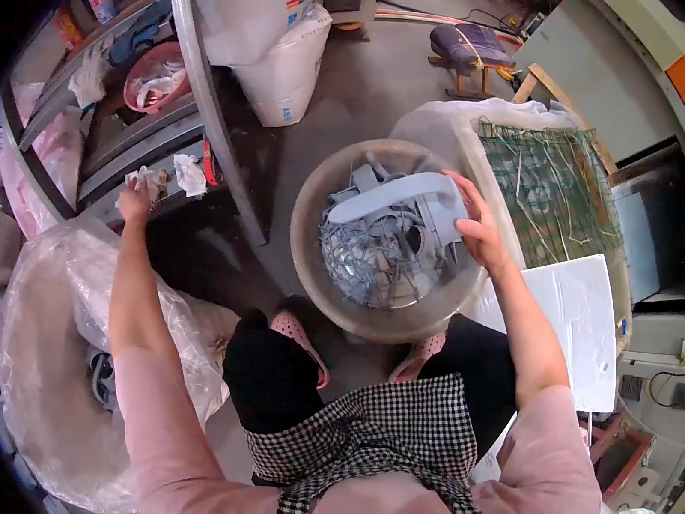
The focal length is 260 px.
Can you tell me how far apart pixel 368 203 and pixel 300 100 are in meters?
0.70

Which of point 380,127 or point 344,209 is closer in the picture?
point 344,209

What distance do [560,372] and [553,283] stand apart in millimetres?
314

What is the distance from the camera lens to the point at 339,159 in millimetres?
716

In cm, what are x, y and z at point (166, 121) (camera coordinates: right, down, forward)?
(-47.3, -35.7, 51.2)

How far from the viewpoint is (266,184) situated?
810mm

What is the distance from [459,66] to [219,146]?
0.95m

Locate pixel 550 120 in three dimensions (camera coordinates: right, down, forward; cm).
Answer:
(81.2, -56.5, 69.6)

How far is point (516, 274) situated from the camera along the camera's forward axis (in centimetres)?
30.8

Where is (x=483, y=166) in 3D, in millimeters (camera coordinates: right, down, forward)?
(385, -256, 623)

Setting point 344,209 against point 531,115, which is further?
point 531,115

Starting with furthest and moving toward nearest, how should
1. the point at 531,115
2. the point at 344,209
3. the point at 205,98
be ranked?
the point at 531,115 → the point at 205,98 → the point at 344,209

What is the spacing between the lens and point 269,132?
83.5cm

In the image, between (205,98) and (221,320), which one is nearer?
(205,98)

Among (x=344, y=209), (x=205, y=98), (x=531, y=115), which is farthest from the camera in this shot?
(x=531, y=115)

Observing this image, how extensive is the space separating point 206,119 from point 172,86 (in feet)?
0.96

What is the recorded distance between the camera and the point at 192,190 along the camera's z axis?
472 millimetres

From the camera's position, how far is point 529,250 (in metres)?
0.65

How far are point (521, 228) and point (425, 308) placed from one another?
1.286 feet

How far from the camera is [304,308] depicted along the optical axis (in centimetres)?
80.4

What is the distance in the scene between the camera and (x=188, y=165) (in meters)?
0.47

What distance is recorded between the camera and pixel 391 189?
261 mm

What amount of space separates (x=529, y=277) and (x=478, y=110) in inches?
21.14
